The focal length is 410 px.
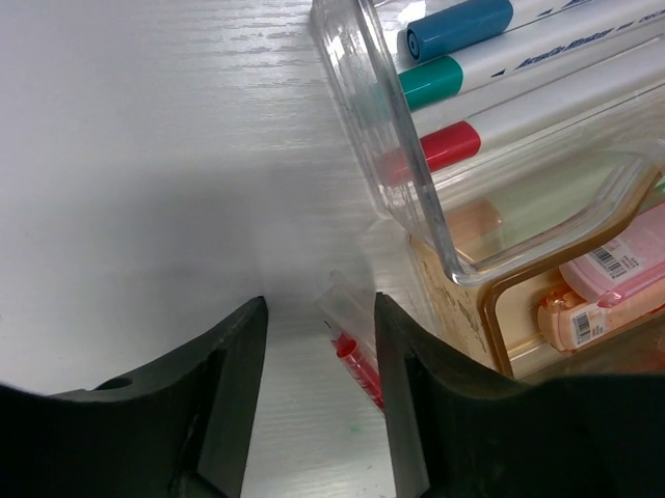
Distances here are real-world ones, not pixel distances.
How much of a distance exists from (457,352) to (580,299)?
9.0cm

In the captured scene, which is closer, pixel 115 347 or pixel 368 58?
pixel 368 58

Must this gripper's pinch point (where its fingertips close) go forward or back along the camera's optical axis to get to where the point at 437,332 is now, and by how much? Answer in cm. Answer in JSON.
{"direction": "forward", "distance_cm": 1.9}

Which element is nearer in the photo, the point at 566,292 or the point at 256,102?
the point at 256,102

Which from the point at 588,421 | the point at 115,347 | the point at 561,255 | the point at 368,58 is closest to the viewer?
the point at 588,421

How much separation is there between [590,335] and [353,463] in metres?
0.11

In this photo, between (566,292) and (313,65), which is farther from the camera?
(566,292)

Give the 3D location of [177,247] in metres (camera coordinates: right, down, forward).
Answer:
(-0.054, -0.002, 0.141)

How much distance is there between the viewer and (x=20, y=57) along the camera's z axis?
120 millimetres

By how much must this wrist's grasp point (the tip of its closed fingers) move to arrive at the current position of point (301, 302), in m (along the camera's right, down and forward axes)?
(-0.007, 0.000, 0.005)

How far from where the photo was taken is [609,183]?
0.334ft

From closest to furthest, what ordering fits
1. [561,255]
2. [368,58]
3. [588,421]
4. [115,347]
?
[588,421] < [561,255] < [368,58] < [115,347]

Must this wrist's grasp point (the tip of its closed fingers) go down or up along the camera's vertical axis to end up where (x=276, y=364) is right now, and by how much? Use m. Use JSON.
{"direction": "down", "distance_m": 0.025}

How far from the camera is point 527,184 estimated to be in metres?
0.14

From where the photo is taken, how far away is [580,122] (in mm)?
142

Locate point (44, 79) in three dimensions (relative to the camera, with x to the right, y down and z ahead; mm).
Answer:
(-87, -52, 122)

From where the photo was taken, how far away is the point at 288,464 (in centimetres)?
17.2

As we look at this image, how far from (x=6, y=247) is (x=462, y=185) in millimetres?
156

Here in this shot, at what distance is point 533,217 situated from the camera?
0.14 m

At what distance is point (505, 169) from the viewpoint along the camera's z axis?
148 mm

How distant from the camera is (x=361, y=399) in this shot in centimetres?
17.0

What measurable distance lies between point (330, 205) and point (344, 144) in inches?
0.85

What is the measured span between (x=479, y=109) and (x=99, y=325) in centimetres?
15.2

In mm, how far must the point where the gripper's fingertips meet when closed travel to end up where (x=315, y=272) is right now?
12

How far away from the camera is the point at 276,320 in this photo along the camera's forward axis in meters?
0.15

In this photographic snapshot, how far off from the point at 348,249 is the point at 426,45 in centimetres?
7.2

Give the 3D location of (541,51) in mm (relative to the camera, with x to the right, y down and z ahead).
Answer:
(66, -64, 129)
